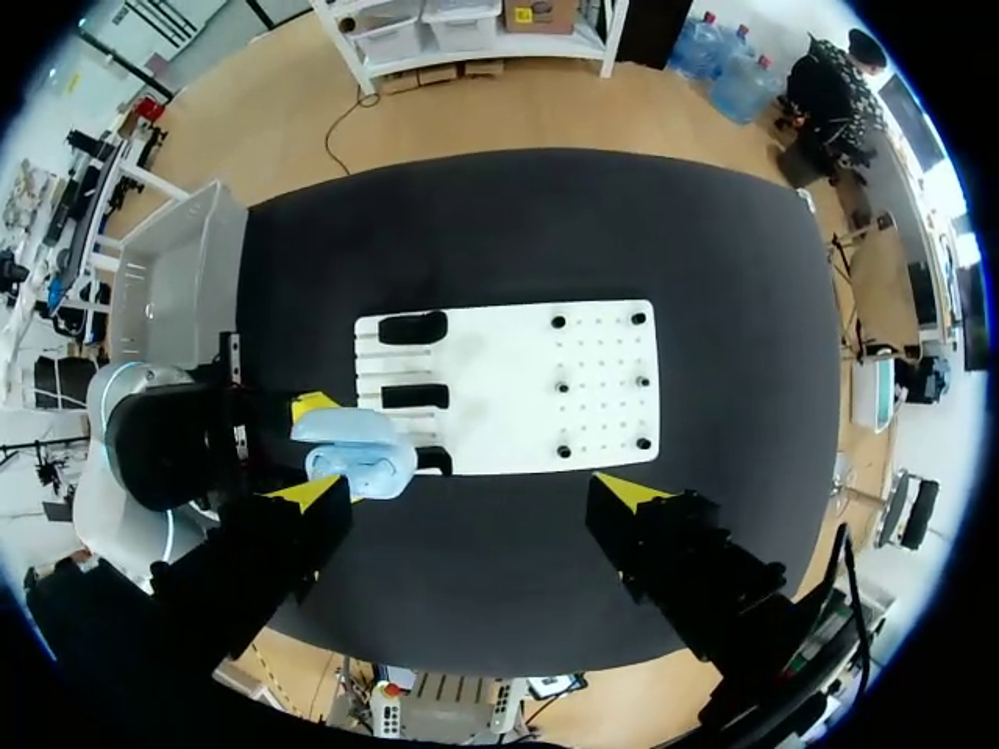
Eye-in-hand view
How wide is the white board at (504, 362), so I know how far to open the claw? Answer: 157 millimetres.
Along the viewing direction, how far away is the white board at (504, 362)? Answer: 302 millimetres.
